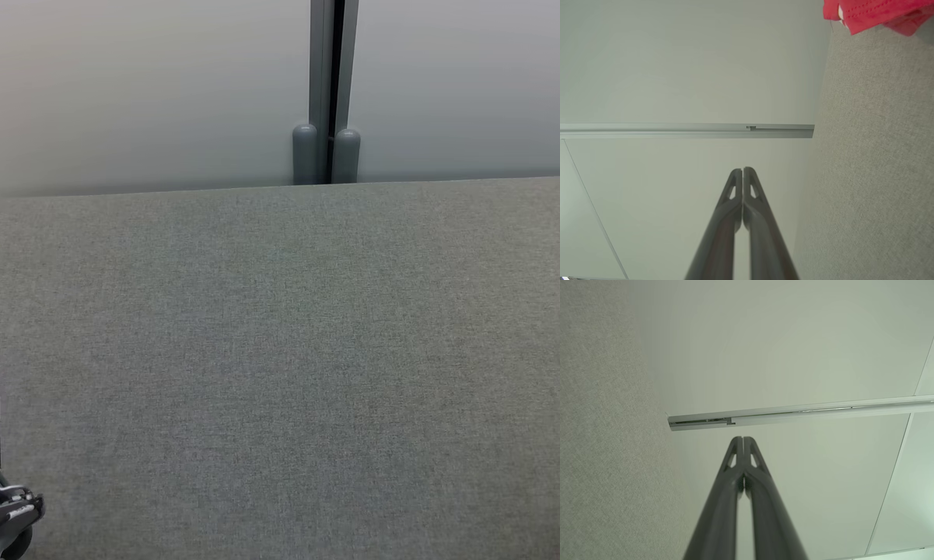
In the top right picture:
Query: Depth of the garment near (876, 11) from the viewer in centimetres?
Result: 13.0 centimetres
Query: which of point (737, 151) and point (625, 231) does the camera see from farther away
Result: point (625, 231)
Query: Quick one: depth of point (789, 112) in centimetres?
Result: 70.9 centimetres
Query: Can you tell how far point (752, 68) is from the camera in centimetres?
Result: 65.0 centimetres
